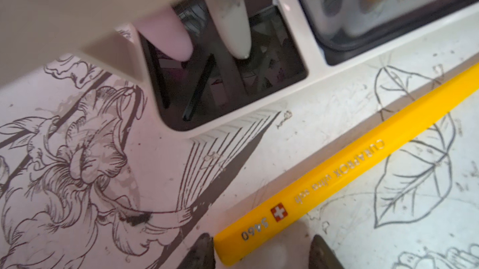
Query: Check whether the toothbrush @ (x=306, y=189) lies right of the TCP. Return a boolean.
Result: True
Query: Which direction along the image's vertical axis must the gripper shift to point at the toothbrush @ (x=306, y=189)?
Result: Up
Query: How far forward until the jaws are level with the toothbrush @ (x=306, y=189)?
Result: About 0.8 centimeters
